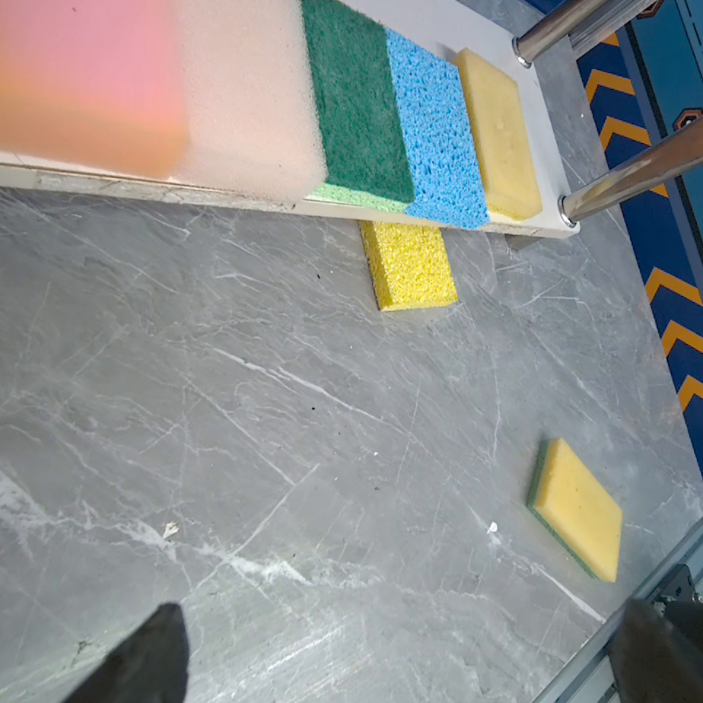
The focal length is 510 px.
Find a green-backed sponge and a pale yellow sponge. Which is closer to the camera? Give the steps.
Green-backed sponge: pixel (370, 181), depth ≈ 28.7 cm
Pale yellow sponge: pixel (492, 92), depth ≈ 40.7 cm
Compare the depths: 28.7 < 40.7
Closer to the camera: green-backed sponge
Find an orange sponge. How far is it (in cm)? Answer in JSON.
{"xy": [65, 13], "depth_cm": 18.5}
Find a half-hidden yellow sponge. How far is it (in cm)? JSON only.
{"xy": [573, 504], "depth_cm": 45.5}
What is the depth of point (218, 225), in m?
0.311
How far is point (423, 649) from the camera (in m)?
0.335
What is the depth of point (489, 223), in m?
0.399
